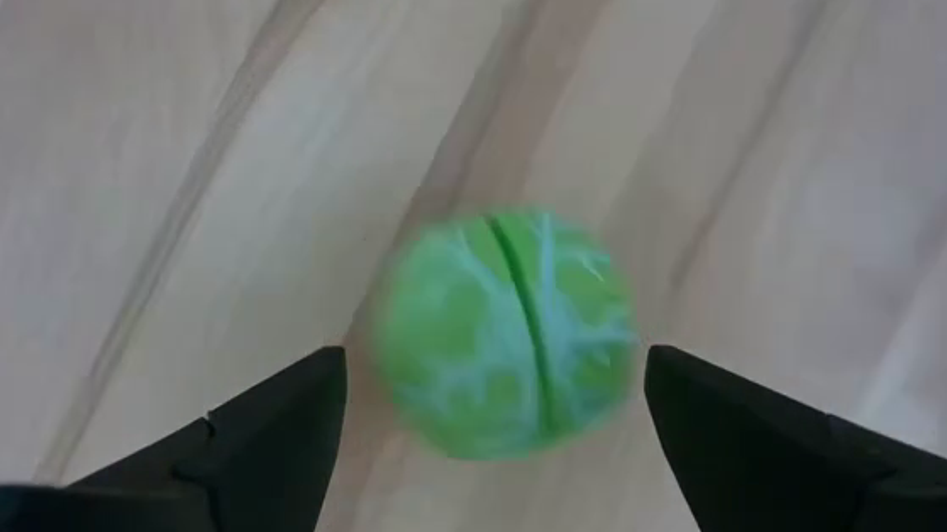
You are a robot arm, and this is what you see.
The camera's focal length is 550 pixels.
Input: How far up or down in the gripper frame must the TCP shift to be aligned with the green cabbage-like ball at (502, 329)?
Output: up: 1.5 centimetres
